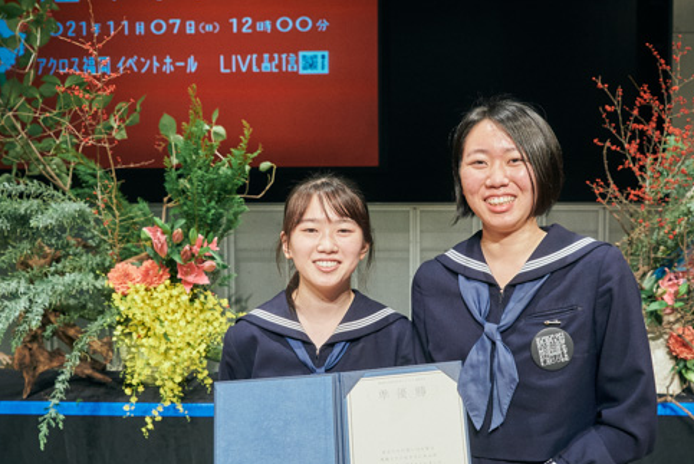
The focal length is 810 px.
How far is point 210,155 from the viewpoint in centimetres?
322

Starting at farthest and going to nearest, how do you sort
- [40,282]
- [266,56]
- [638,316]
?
[266,56]
[40,282]
[638,316]

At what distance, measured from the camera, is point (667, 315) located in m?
2.91

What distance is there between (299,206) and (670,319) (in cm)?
169

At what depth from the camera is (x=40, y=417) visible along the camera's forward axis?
120 inches

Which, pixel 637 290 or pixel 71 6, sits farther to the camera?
pixel 71 6

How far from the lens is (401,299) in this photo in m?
5.94

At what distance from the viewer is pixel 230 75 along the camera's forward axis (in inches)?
218

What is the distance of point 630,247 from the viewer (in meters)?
3.05

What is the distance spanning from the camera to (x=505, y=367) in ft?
5.08

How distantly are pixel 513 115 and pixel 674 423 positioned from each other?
1.80m

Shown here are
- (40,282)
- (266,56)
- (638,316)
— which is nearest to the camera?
(638,316)

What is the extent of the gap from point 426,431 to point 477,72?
4.28 m

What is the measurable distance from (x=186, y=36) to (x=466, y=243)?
13.9 ft

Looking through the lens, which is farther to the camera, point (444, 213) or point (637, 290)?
point (444, 213)

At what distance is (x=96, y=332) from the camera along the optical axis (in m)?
2.93

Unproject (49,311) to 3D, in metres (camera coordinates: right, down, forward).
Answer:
(-1.13, 0.30, 3.12)

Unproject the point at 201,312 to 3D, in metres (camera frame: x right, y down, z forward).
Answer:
(-0.53, 0.30, 3.00)

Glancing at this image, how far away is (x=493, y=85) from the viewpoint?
5.50 meters

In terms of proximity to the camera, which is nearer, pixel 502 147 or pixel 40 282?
pixel 502 147

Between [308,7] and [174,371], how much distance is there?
327 centimetres

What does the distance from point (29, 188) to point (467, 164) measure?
6.74ft

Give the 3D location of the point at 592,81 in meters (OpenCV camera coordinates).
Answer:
(1.65, -1.01, 5.42)
